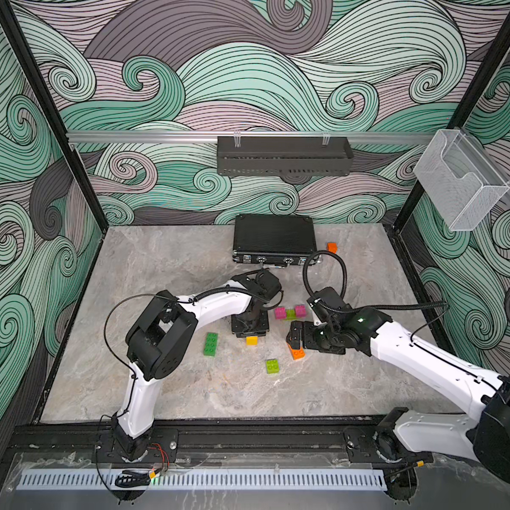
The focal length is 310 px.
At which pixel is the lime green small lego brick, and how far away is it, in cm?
(272, 366), 86.3 cm
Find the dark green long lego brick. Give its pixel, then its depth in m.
(211, 341), 0.911 m
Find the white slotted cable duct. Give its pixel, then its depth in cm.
(281, 479), 71.1 cm
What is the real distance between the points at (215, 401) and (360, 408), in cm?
38.1
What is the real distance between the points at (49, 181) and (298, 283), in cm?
85.0
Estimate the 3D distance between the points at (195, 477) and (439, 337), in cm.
80.9
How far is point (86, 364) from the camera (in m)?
0.888
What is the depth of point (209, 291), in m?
0.589
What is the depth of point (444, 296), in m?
1.013
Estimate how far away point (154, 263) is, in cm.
112.2
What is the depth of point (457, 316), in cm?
95.7
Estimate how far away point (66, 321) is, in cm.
101.1
